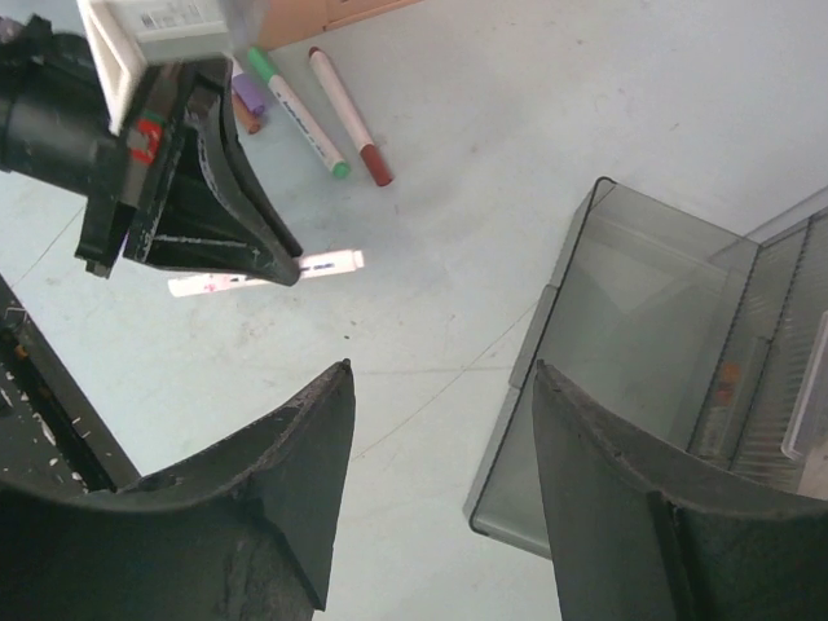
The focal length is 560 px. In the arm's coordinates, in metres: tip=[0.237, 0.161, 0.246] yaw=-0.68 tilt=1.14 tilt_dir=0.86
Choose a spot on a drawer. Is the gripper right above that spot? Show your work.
Drawer: at (633, 298)
Spot straight below the gripper: (416, 421)
Error right in the picture ≈ 0.158 m
Error up in the picture ≈ 0.091 m
Picture right, in the arm's axes = (cos(yaw), sin(yaw)) = (cos(-0.68), sin(-0.68)) = (0.778, -0.629)
Picture up, in the arm's axes = (-sin(yaw), cos(yaw)) = (0.629, 0.778)
Move = error right × picture right + error up × picture up = 0.158 × (0.778, -0.629) + 0.091 × (0.629, 0.778) = (0.180, -0.029) m
Target = tip + move = (0.237, 0.161) + (0.180, -0.029) = (0.417, 0.132) m
Length of the move = √(0.180² + (-0.029)²) = 0.182 m
Lined up (within 0.02 m)? 0.182 ≥ 0.02, so no
